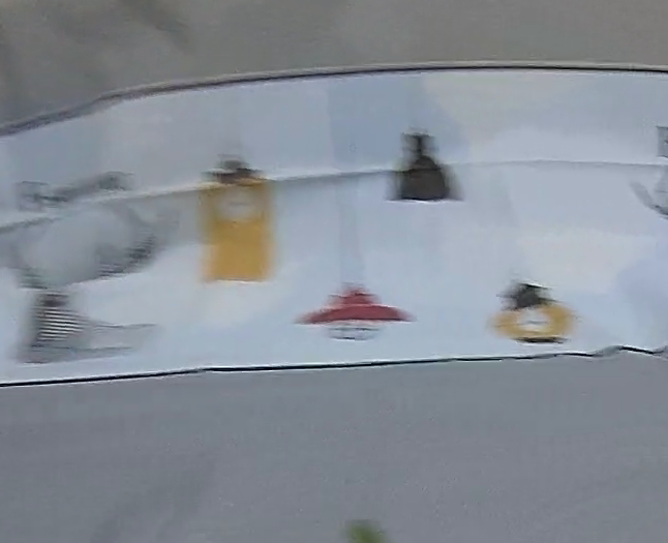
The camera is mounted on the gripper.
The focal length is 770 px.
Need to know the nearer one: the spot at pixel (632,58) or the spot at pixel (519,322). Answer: The spot at pixel (519,322).
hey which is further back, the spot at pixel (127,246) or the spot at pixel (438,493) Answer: The spot at pixel (127,246).
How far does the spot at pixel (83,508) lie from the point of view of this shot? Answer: 42.8 cm.
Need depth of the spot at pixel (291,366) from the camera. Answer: 55.6 cm.
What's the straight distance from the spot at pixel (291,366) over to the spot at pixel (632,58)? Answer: 44.4 cm.
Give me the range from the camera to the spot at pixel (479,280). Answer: 63.4 cm.
